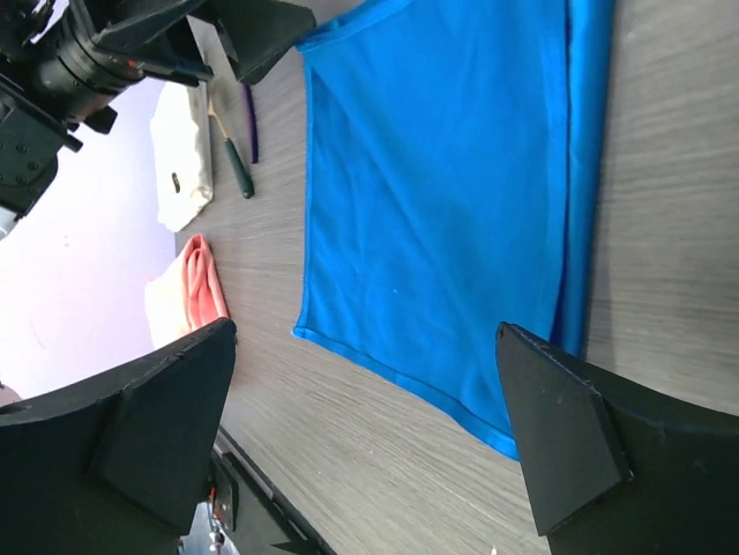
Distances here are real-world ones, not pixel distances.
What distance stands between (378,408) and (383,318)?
2.58 inches

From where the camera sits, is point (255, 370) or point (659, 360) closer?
point (659, 360)

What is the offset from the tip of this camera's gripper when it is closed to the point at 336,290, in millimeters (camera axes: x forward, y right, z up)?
(196, -24, 7)

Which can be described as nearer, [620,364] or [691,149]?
[691,149]

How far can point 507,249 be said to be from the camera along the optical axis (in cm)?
21.3

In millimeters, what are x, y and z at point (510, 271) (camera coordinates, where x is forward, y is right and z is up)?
(211, 65, 3)

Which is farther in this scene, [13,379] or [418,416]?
[13,379]

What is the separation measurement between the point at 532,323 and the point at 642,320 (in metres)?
0.045

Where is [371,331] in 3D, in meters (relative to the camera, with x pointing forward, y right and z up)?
(0.309, 0.000, -0.037)

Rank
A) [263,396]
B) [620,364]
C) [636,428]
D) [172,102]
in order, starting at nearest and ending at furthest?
[636,428], [620,364], [263,396], [172,102]

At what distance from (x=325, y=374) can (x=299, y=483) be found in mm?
129

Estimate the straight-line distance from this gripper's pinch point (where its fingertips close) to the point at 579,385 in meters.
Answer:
0.074

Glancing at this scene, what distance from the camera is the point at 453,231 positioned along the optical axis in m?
0.241

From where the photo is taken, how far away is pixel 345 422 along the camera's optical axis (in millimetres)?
350

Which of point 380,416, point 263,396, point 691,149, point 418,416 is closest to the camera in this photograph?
point 691,149

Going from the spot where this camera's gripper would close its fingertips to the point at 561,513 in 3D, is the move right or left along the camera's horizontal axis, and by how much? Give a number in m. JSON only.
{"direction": "right", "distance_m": 0.044}

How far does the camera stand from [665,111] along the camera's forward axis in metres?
0.157

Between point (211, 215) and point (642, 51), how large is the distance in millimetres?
559

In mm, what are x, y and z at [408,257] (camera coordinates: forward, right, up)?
(273, 22, 12)

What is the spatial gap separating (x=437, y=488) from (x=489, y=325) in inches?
4.35

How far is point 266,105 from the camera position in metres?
0.447

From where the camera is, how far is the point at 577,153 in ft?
0.585

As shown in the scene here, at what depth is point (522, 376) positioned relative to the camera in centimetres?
12.3

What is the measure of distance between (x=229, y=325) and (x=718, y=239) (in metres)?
0.161

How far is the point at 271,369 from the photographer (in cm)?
46.8

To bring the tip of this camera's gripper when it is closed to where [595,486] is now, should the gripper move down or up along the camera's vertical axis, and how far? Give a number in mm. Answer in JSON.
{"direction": "down", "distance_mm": 21}

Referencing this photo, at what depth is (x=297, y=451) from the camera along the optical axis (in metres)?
0.426
